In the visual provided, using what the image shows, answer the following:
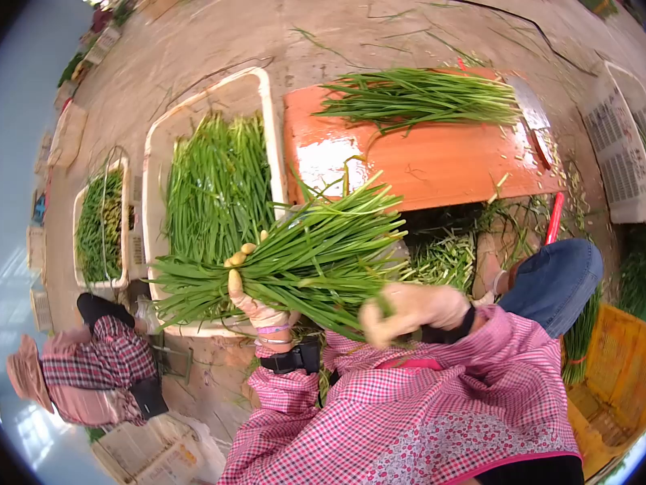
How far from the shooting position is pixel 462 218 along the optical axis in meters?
0.72

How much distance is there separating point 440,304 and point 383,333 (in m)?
0.09

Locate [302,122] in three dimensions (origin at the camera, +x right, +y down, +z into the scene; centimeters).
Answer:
(-5.6, -30.9, 59.4)

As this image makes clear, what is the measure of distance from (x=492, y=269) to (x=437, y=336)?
0.47 m

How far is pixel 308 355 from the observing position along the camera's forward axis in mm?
387

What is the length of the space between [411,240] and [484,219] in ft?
0.92

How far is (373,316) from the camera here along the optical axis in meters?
0.28

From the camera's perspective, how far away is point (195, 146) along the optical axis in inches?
26.54

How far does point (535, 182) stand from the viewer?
1.470 ft

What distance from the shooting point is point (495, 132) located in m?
0.47

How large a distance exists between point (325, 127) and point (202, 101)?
0.40m

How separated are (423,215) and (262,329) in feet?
1.96

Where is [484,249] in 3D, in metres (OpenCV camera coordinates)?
(0.508, 0.027, 0.672)

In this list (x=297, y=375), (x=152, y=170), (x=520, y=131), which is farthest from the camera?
(x=152, y=170)

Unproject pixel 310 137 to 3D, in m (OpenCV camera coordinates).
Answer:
(-0.034, -0.265, 0.596)

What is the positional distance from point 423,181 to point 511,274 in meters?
0.34

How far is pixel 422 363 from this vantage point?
335mm

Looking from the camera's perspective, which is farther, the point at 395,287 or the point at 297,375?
the point at 297,375

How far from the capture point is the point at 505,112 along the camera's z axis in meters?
0.45

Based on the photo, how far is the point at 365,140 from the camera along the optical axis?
21.66 inches

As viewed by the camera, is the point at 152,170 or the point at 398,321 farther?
the point at 152,170

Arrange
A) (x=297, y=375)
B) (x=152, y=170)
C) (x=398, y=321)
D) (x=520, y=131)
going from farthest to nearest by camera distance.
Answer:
(x=152, y=170)
(x=520, y=131)
(x=297, y=375)
(x=398, y=321)

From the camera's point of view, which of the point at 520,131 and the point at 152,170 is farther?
the point at 152,170
